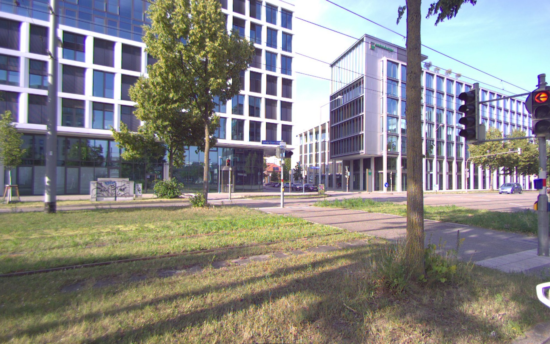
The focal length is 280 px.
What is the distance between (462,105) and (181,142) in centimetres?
2143

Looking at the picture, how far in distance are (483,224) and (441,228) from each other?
1.82 metres

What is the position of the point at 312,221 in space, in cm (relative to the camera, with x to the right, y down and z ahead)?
(106, 136, 852)

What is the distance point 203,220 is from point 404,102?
20.1 feet

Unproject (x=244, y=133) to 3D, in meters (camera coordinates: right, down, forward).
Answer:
(-4.63, -5.50, 39.71)

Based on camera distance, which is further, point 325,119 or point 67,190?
point 325,119

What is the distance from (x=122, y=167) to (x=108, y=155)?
194 centimetres

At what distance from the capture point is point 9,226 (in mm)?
8008

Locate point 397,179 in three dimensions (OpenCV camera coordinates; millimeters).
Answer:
(23710, 1028, 55579)

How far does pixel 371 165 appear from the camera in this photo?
189 feet

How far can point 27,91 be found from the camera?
93.2 feet

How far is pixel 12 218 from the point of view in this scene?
910 centimetres

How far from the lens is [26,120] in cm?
2823

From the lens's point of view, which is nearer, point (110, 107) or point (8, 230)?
point (8, 230)

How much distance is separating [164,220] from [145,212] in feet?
8.45

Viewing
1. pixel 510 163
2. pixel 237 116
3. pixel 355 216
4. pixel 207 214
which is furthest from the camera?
pixel 510 163

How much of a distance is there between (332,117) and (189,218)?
195 feet

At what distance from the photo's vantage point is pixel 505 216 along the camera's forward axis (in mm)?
9781

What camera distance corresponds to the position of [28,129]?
2926 cm

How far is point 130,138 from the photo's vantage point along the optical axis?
1982 cm

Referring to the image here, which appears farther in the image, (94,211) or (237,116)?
(237,116)

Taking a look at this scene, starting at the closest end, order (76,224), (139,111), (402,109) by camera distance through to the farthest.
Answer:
(402,109), (76,224), (139,111)

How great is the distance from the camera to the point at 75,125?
3001 centimetres
